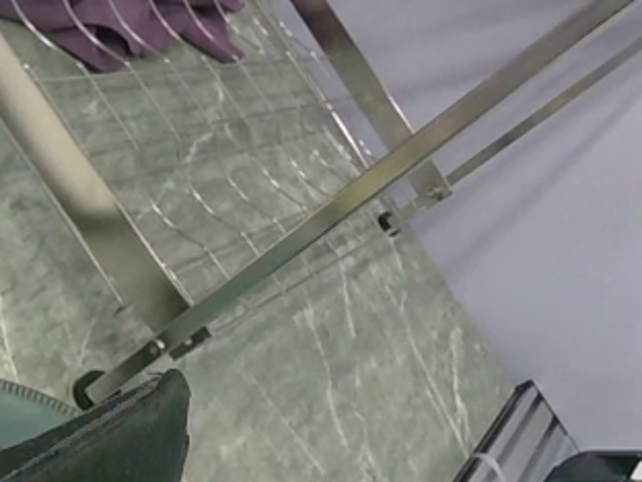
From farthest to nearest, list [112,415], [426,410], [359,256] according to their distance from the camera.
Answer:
[359,256] > [426,410] > [112,415]

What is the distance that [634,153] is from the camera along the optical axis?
69.7cm

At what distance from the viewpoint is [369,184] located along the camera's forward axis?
0.312m

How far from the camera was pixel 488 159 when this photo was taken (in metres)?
0.743

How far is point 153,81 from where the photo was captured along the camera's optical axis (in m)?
0.604

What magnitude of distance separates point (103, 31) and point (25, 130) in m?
0.176

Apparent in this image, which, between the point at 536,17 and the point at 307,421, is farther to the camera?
the point at 536,17

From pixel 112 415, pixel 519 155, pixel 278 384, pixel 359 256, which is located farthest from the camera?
pixel 519 155

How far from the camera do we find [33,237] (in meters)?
0.454

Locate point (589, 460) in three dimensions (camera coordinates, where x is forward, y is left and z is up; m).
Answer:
(0.503, -0.176, -0.144)

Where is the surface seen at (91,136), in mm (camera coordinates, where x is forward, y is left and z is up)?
(530, 138, 63)

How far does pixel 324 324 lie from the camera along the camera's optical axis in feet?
1.968

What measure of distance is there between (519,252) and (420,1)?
0.252 meters

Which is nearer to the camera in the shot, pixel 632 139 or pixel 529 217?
pixel 632 139

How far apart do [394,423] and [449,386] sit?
0.102m

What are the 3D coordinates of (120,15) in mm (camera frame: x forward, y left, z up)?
(553, 125, 143)

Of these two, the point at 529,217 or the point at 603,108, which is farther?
the point at 529,217

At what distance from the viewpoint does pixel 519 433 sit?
0.725 metres

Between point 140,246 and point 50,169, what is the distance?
5.8 centimetres

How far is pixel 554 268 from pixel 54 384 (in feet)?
1.618

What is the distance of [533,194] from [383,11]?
0.222 m

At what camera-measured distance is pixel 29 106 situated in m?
0.409

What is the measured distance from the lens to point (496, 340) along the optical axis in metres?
0.798
